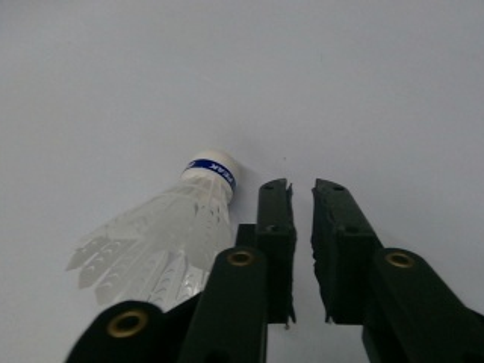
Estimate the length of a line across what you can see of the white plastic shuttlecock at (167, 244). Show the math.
Actual span ≈ 7.3 cm
Endpoints: (96, 297), (230, 198)
Span in pixels = √((230 − 96)² + (297 − 198)²) = 167 px
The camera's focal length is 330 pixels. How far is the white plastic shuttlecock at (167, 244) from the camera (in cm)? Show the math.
Depth = focal length × actual span ÷ span in pixels = 330 × 7.3 ÷ 167 = 14.4 cm
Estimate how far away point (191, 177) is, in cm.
15.0
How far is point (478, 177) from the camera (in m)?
0.16
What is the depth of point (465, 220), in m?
0.15
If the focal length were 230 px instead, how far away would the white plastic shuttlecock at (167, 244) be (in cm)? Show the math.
Depth = focal length × actual span ÷ span in pixels = 230 × 7.3 ÷ 167 = 10.1 cm
